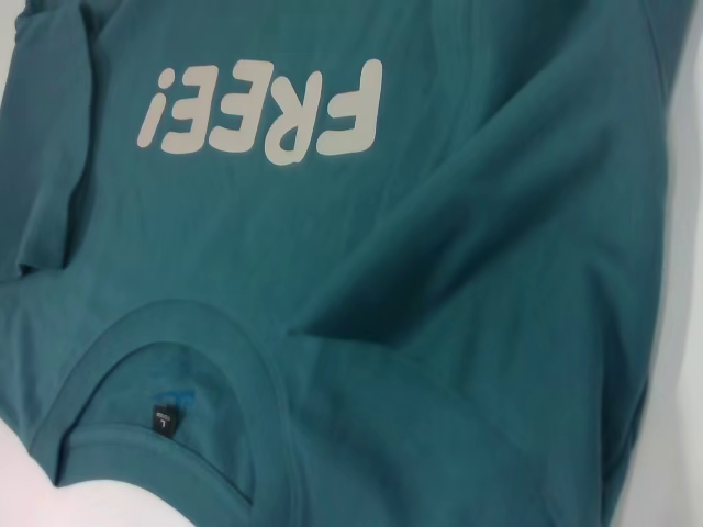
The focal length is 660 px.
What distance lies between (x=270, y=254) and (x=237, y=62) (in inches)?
4.88

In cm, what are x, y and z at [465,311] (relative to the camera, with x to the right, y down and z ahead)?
(4.5, 1.9, 27.8)

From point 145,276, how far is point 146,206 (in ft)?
0.14

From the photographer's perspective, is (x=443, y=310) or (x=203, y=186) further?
(x=203, y=186)

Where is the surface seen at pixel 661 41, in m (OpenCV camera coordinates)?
(0.113, -0.084, 0.250)

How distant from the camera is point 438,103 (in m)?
0.31

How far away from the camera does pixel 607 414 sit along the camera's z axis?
24.1cm

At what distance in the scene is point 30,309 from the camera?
1.455 feet

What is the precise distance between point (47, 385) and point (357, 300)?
243mm

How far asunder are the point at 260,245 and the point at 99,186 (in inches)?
5.84

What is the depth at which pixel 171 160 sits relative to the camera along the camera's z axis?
0.40 meters

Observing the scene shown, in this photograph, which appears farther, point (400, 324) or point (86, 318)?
point (86, 318)

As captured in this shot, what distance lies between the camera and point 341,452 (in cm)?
29.2

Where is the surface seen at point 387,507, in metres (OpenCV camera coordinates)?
(0.012, 0.099, 0.273)

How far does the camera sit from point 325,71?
351 millimetres

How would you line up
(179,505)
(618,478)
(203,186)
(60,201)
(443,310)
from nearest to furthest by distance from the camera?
1. (618,478)
2. (443,310)
3. (179,505)
4. (203,186)
5. (60,201)

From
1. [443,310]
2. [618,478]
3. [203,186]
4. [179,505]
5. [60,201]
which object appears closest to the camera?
[618,478]

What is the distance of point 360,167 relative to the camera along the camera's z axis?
32.5 centimetres

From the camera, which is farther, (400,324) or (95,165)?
(95,165)

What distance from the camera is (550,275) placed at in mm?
263

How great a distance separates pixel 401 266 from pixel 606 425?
0.10 m

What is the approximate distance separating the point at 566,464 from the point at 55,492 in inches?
11.75

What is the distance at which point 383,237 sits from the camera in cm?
27.3
